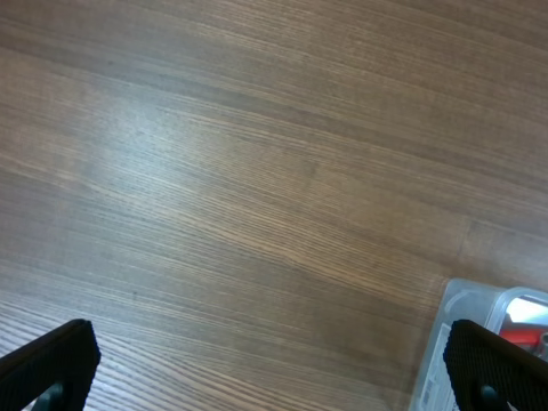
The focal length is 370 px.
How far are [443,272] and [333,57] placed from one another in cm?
23.5

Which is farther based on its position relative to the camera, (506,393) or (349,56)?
(349,56)

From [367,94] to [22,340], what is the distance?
0.405 metres

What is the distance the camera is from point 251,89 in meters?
0.356

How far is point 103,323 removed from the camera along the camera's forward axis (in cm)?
35.1

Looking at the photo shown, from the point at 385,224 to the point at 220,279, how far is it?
16.7 cm

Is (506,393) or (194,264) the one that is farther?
(194,264)

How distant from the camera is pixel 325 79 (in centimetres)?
35.8

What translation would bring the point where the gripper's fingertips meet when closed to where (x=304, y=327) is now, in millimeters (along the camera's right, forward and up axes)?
(30, 261, -83)

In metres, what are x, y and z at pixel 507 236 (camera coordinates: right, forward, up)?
(0.231, 0.363, -0.031)

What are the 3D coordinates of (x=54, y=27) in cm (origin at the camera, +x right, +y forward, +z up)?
(-20.9, 35.1, 16.9)

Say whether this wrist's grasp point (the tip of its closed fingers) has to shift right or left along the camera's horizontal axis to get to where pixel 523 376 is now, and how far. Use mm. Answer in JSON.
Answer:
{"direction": "right", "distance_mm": 46}

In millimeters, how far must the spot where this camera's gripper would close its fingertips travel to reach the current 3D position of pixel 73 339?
47

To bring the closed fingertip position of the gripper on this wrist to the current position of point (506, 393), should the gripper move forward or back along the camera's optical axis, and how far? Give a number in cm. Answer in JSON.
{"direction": "back", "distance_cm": 2.3}

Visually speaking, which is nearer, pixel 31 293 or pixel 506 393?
pixel 506 393

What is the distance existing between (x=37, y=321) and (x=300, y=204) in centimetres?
27.4

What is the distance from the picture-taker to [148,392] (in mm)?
352

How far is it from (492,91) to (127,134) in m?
0.358

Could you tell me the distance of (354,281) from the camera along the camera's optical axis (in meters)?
0.358

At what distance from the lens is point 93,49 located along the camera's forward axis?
352mm

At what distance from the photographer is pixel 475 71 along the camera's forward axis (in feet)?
1.189

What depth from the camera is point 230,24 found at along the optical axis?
0.355 metres

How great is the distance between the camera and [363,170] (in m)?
0.359

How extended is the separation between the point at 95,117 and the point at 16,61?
9.1cm

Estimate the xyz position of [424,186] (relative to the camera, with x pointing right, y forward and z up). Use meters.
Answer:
(0.146, 0.361, 0.018)
